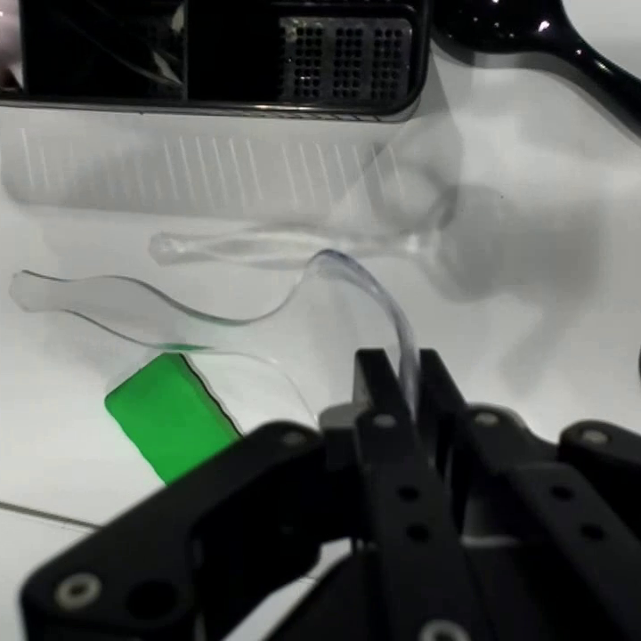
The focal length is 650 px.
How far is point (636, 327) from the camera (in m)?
0.349
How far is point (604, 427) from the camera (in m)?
0.121
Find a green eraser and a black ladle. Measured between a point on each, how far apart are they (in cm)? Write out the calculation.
Green eraser: at (162, 406), depth ≈ 39.4 cm
Black ladle: at (518, 34), depth ≈ 31.8 cm
Offset in the image plane ≈ 26.7 cm
Depth offset = 39.4 − 31.8 = 7.6 cm
Total distance = √(offset in the image plane² + depth offset²) = √(26.7² + 7.6²) = 27.8 cm
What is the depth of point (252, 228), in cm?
38.0
